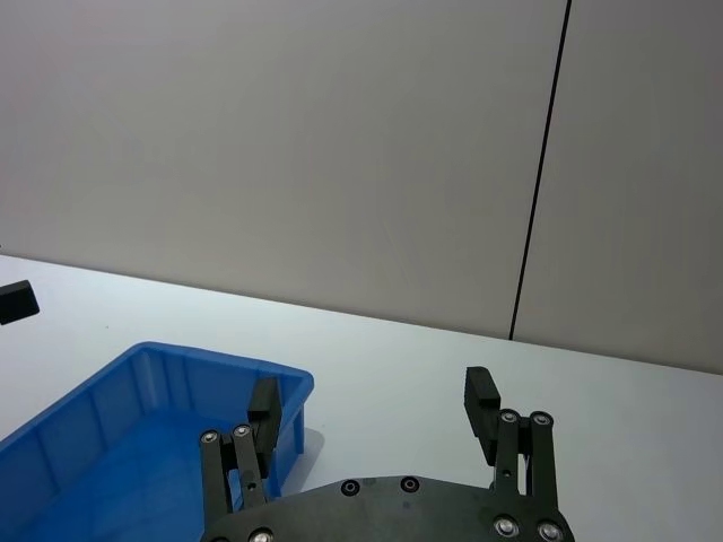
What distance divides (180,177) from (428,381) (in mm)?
423

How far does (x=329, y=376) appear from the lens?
0.484m

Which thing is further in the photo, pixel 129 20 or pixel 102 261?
pixel 102 261

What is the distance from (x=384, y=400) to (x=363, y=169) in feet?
0.870

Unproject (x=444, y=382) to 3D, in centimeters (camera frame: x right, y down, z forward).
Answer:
(9.1, 11.9, 47.7)

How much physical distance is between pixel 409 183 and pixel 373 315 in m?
0.192

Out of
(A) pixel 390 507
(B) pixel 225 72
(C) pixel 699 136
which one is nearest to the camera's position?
(A) pixel 390 507

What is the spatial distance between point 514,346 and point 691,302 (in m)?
0.193

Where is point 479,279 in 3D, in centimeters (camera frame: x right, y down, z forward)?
(14.7, 1.0, 54.6)

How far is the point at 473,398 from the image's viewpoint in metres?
0.158

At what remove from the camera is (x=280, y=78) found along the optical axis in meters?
0.514

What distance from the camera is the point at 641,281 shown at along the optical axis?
490 mm

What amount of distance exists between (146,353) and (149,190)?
314mm

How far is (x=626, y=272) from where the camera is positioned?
1.609ft

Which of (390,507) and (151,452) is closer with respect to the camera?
(390,507)

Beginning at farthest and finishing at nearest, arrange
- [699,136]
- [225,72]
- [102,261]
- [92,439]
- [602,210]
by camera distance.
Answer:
[102,261] → [225,72] → [602,210] → [699,136] → [92,439]

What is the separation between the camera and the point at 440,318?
1.923 feet

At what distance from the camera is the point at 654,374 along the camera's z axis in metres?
0.484

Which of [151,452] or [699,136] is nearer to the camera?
[151,452]

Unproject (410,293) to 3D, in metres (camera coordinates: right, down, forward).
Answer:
(0.067, 0.028, 0.583)

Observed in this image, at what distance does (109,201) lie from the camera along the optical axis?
657 mm

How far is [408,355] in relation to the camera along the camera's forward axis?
52.3 centimetres

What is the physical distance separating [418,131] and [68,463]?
446mm
